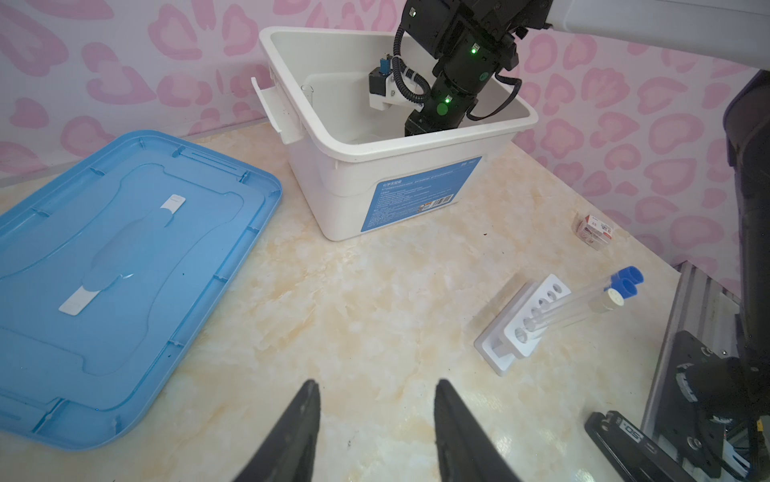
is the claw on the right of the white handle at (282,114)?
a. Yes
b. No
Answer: a.
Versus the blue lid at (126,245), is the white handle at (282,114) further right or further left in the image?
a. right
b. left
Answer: a.
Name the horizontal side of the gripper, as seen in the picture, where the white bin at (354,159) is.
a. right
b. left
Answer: b.
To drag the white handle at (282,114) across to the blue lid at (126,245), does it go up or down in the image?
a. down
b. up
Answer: a.
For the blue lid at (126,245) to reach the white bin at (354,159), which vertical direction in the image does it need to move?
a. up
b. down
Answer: a.
